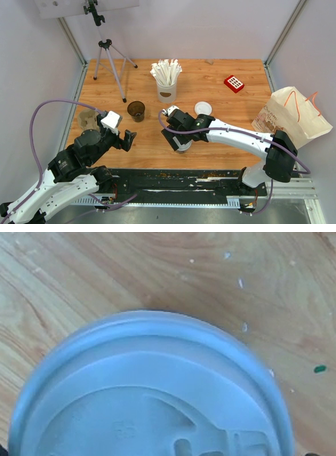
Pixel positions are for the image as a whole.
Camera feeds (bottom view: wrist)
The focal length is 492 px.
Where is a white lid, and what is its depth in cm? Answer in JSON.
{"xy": [149, 441], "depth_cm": 14.2}
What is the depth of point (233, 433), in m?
0.140
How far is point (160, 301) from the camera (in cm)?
23.1
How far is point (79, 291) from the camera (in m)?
0.228
